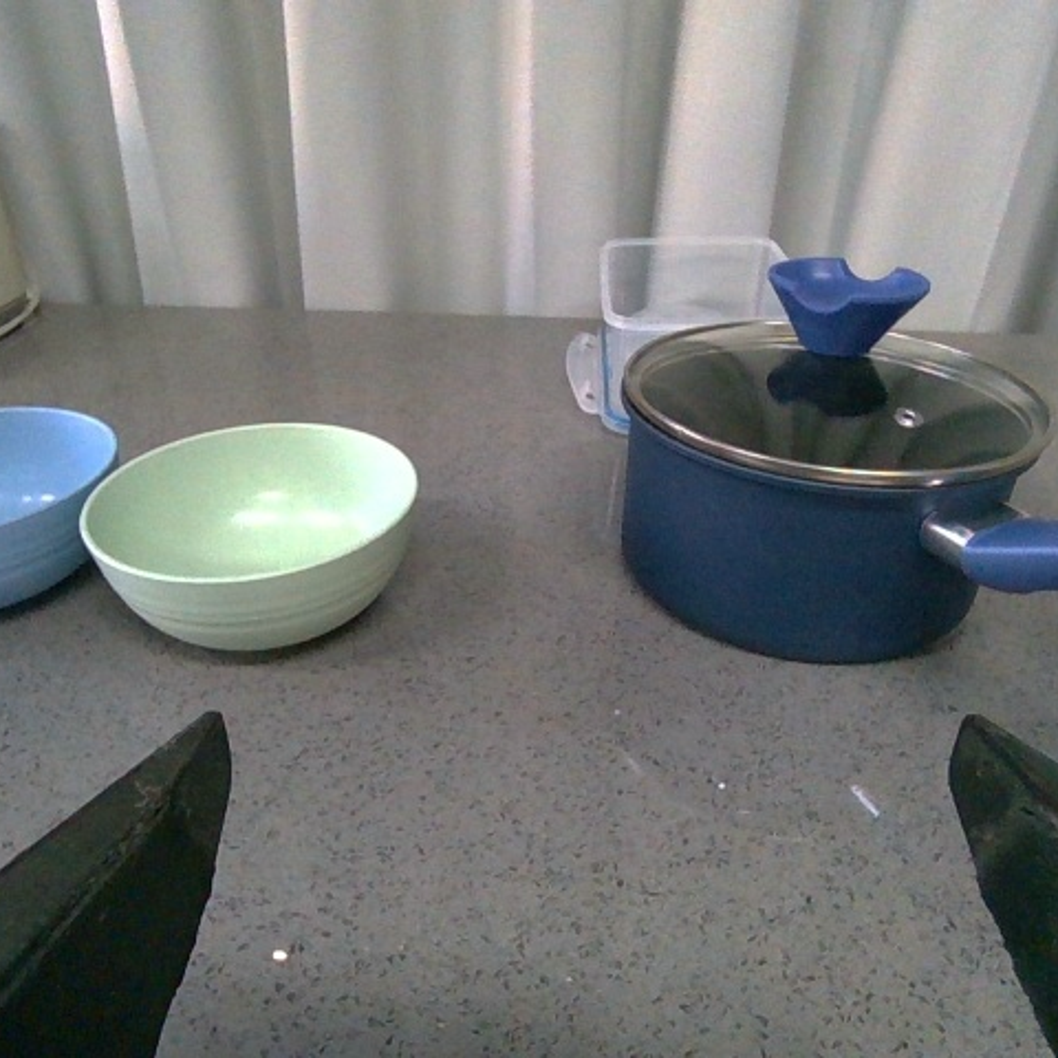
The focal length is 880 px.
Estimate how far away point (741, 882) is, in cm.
26.8
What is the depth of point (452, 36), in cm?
67.6
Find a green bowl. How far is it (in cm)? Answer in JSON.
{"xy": [247, 538], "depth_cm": 42.2}
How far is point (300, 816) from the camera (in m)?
0.289
